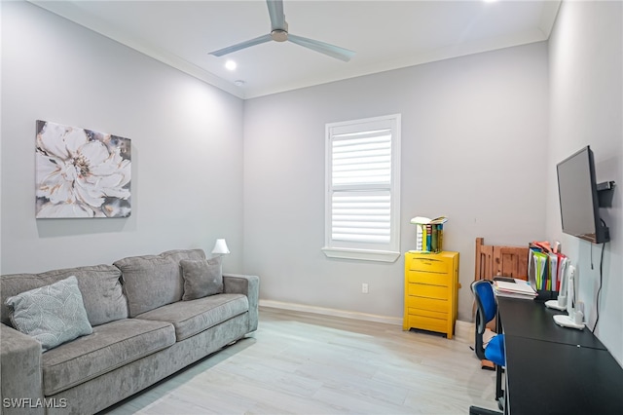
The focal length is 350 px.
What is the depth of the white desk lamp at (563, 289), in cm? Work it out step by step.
Opposite edges: (568, 258), (554, 309)
True size ≈ 34.7 cm
Size in pixels = √((568 − 554)² + (309 − 258)²) = 53 px
Distance from the camera = focal length × true size / size in pixels = 350 × 34.7 / 53 = 229.2 cm
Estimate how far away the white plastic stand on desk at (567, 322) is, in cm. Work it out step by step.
Opposite edges: (553, 319), (583, 315)
True size ≈ 17.1 cm
Size in pixels = √((583 − 553)² + (319 − 315)²) = 30 px
Distance from the camera = focal length × true size / size in pixels = 350 × 17.1 / 30 = 199.5 cm
